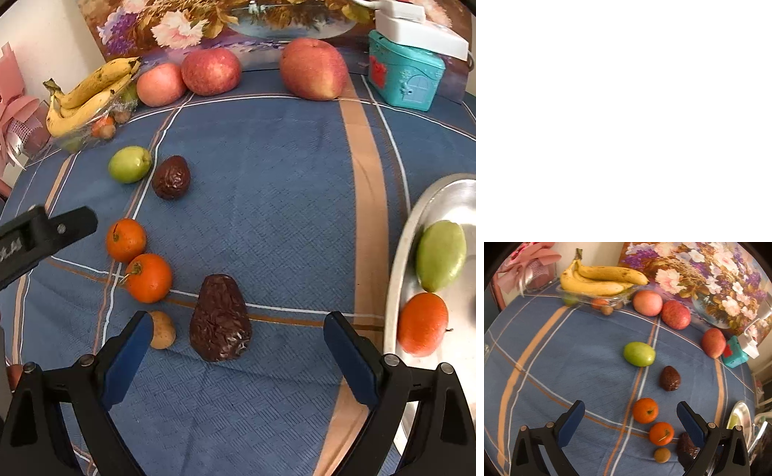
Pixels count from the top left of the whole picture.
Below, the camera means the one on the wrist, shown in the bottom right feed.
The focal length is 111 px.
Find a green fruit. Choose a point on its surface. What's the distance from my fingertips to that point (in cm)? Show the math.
Where the fingertips would meet: at (629, 397), depth ≈ 13.1 cm
Green fruit: at (639, 354), depth ≈ 16.1 cm
Ahead = object depth - fingertip depth = 16.1 - 13.1 = 3.0 cm
Right of the fingertips ≈ 1.4 cm
Down from the fingertips ≈ -5.5 cm
Straight-line distance = √(ahead² + right² + down²) = √(3.0² + 1.4² + (-5.5)²) = 6.4 cm
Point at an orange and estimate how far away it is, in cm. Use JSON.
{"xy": [645, 410], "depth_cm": 13.2}
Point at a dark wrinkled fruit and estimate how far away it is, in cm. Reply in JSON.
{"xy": [686, 447], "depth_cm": 12.1}
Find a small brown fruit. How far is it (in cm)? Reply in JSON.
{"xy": [662, 455], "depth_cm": 11.5}
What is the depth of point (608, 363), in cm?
17.4
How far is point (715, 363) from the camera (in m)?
0.234
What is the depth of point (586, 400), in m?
0.143
